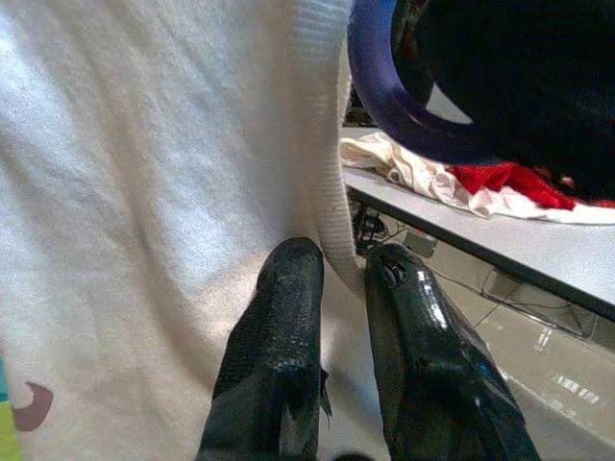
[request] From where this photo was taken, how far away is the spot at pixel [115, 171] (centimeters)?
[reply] 10.4 cm
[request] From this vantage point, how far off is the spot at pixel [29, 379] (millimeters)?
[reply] 140 mm
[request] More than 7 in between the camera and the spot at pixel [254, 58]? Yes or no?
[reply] No
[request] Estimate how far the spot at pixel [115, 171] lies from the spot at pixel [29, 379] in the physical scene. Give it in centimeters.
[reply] 9.3 cm
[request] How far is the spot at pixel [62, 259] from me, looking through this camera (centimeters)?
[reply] 12.4 cm
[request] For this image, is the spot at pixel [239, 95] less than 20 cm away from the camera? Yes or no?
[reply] Yes
